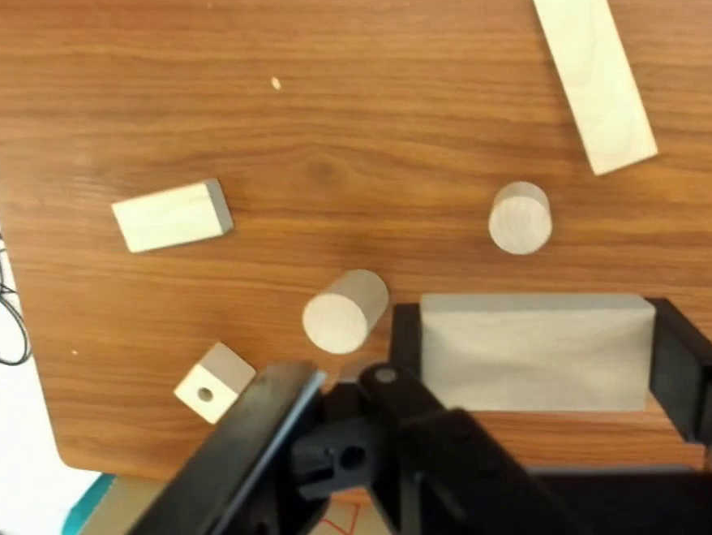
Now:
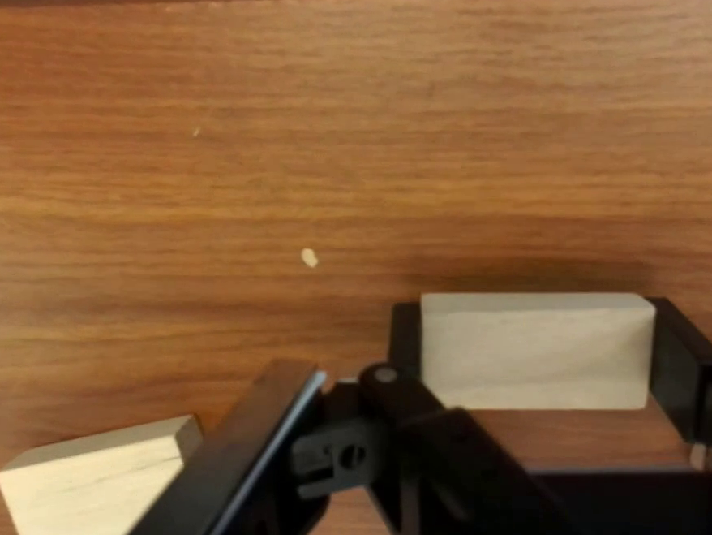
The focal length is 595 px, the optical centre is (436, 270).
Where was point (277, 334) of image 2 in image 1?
[260, 130]
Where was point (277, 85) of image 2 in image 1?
out of view
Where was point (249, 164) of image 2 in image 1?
[240, 25]
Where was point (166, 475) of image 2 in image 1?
[201, 208]
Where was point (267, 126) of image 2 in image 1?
[249, 2]
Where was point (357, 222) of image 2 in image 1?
[302, 61]
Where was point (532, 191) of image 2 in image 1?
[399, 43]
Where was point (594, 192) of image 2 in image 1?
[433, 44]
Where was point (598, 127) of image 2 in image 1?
[434, 4]
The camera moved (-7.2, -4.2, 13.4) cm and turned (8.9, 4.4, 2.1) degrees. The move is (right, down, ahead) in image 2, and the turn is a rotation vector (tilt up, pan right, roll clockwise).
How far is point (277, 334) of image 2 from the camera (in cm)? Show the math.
Match in image 1: (260, 130)
Lens distortion: small
Without the rotation = (260, 130) rotated by (-8.9, -4.4, -2.1) degrees = (210, 230)
Shift in y = 230 - 334 = -104 px
Pixels from centre = 230 - 270 = -40 px
Depth = (focal length * move down - pixels from centre * move ahead) / shift = (595 * (-4.2) - (-40) * 13.4) / (-104) = (-2499 - (-536)) / (-104) = -1963 / (-104) = 18.9 cm
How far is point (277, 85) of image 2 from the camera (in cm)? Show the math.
Match in image 1: out of view, so can't triangulate
Estimated depth ≈ 16.8 cm
